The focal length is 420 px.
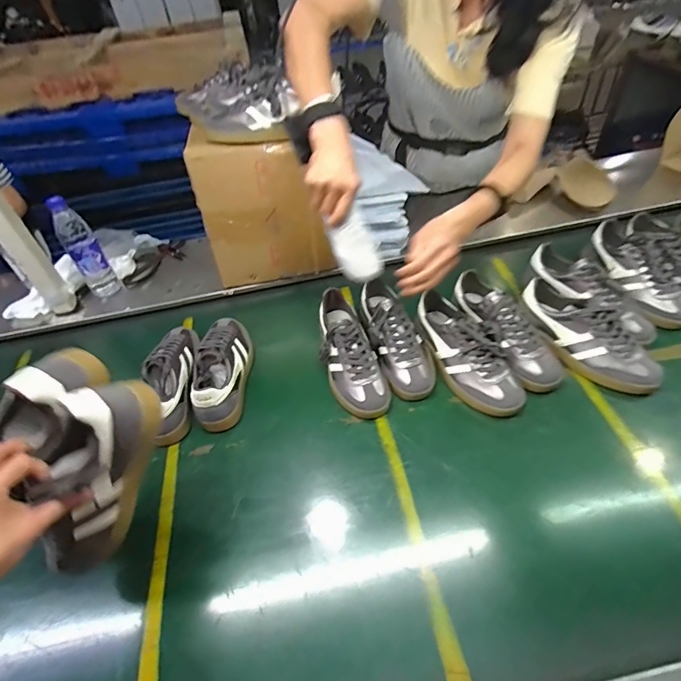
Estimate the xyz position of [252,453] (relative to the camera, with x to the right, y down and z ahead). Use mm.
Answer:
(-143, 183, 683)

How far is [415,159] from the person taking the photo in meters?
1.037

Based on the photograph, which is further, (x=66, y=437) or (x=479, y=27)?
(x=479, y=27)

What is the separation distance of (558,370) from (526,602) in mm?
373

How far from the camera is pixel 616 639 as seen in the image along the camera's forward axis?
580mm

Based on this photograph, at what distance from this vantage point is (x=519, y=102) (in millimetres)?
768

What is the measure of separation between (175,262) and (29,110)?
3.133ft

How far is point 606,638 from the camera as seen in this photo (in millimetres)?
588

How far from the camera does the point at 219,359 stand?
28.03 inches

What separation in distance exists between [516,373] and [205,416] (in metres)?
0.512

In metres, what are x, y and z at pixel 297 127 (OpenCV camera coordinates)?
(-0.065, -0.324, 0.643)

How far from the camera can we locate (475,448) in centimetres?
71.6

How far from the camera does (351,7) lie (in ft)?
2.179

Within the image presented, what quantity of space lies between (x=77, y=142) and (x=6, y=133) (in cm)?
19.7

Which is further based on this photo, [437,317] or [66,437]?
[437,317]

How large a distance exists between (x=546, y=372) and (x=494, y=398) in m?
0.100

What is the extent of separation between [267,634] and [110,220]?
164.3 cm

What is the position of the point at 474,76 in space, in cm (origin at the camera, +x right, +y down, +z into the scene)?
(24.5, -48.3, 77.3)

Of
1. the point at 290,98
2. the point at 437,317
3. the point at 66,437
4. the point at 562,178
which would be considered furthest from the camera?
the point at 562,178

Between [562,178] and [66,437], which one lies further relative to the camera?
[562,178]

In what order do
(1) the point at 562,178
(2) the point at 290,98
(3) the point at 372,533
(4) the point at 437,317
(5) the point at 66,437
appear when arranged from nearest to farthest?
(5) the point at 66,437, (3) the point at 372,533, (2) the point at 290,98, (4) the point at 437,317, (1) the point at 562,178

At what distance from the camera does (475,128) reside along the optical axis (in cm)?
92.3

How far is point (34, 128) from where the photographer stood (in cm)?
138.1
